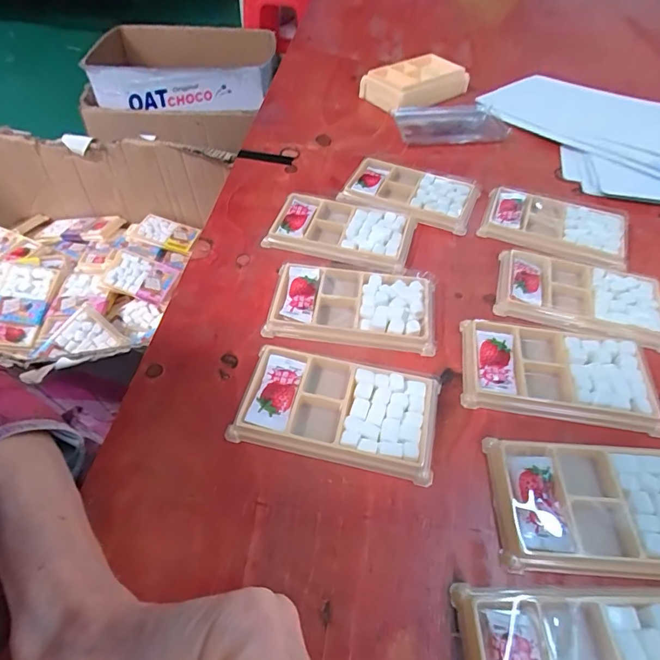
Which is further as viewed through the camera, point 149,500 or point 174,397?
point 174,397

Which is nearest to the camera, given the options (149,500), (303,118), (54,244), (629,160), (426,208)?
(149,500)

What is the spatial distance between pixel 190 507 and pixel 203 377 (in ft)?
0.307

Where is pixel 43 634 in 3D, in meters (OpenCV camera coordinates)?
(-0.097, 0.103, 0.147)

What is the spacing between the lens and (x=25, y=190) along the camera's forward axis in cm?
75.5

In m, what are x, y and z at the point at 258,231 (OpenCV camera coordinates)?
(-0.072, -0.099, 0.431)

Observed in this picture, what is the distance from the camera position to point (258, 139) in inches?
21.82

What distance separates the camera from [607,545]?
246 millimetres

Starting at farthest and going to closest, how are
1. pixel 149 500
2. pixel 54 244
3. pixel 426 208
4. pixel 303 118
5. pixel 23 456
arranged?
pixel 54 244 > pixel 303 118 > pixel 426 208 > pixel 149 500 > pixel 23 456

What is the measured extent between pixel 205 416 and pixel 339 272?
16.7 cm

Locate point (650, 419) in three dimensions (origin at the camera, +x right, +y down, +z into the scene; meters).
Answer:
(0.221, 0.061, 0.297)

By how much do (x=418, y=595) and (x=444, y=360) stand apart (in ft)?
0.535

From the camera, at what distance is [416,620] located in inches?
9.06

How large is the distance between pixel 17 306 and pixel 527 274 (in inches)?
26.13

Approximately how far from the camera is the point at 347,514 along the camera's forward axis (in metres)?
0.262

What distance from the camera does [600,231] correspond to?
16.53 inches

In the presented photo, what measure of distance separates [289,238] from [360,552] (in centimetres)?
27.5

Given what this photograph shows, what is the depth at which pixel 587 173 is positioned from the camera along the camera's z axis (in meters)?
0.501

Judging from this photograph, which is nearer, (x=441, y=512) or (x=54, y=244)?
(x=441, y=512)

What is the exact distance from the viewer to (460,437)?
0.300 m

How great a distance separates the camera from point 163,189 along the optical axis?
723mm

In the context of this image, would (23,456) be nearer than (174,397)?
Yes

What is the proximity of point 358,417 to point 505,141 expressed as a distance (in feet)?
1.435
